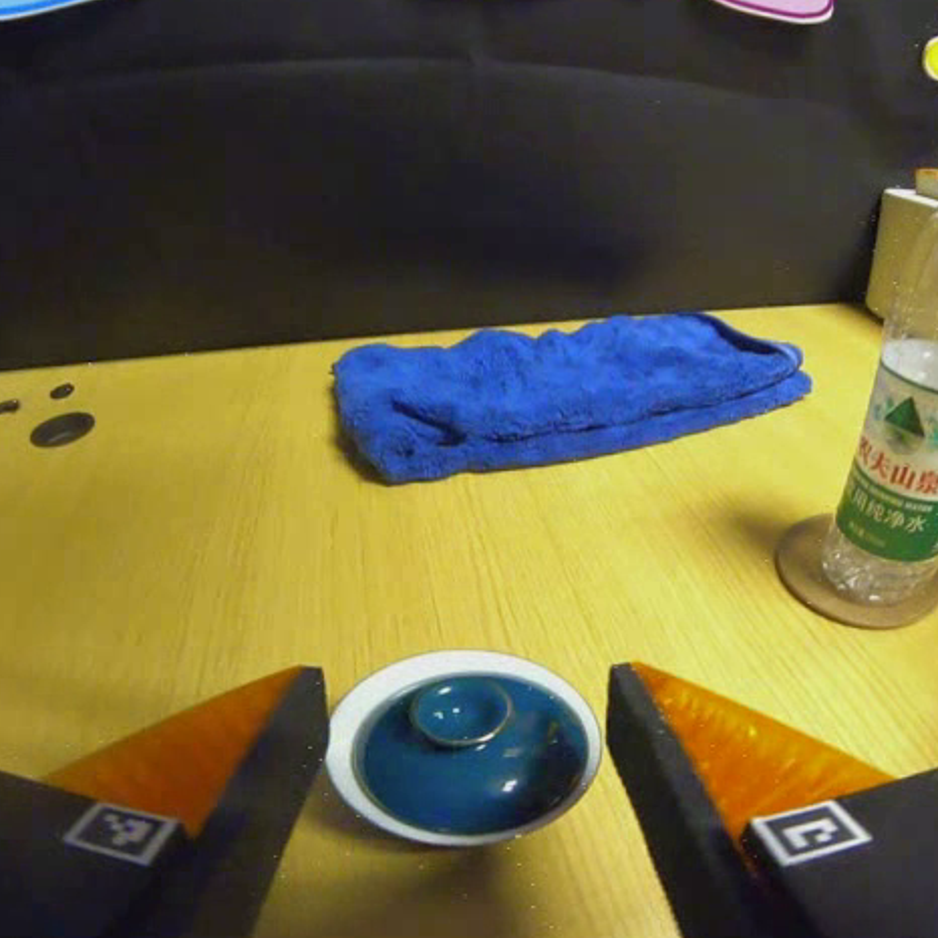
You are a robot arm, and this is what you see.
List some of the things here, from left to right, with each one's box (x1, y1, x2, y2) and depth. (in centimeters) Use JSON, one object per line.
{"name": "blue lidded bowl", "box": [326, 650, 600, 845], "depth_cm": 13.1}
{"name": "blue towel", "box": [334, 314, 811, 483], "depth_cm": 40.9}

